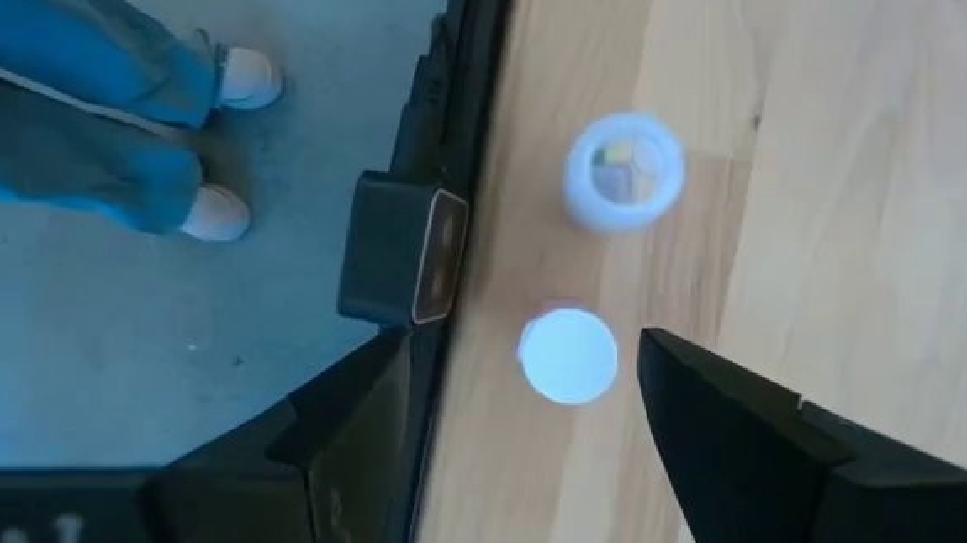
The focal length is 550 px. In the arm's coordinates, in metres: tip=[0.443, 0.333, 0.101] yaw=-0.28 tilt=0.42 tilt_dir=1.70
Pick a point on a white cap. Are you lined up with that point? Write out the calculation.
White cap: pixel (567, 352)
Going straight down, the gripper lands at: (541, 331)
Gap right in the picture ≈ 0.007 m
Gap up in the picture ≈ -0.005 m
Picture right, in the arm's axes = (cos(yaw), sin(yaw)) = (cos(-0.28), sin(-0.28)) = (0.961, -0.276)
Picture up, in the arm's axes = (-sin(yaw), cos(yaw)) = (0.276, 0.961)
Move = gap right · picture right + gap up · picture up = 0.007 · (0.961, -0.276) + (-0.005) · (0.276, 0.961) = (0.005, -0.007) m
Goal = tip + move = (0.443, 0.333) + (0.005, -0.007) = (0.448, 0.326) m
Distance to move = √(0.005² + (-0.007)²) = 0.009 m
Lined up (within 0.02 m)? 0.009 < 0.02, so yes
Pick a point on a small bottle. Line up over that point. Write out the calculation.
Small bottle: pixel (626, 155)
Going straight down, the gripper lands at: (541, 331)
Gap right in the picture ≈ 0.023 m
Gap up in the picture ≈ 0.047 m
Picture right, in the arm's axes = (cos(yaw), sin(yaw)) = (cos(-0.28), sin(-0.28)) = (0.961, -0.276)
Picture up, in the arm's axes = (-sin(yaw), cos(yaw)) = (0.276, 0.961)
Move = gap right · picture right + gap up · picture up = 0.023 · (0.961, -0.276) + 0.047 · (0.276, 0.961) = (0.035, 0.039) m
Goal = tip + move = (0.443, 0.333) + (0.035, 0.039) = (0.478, 0.372) m
Distance to move = √(0.035² + 0.039²) = 0.052 m
Lined up already (within 0.02 m)? 0.052 ≥ 0.02, so no
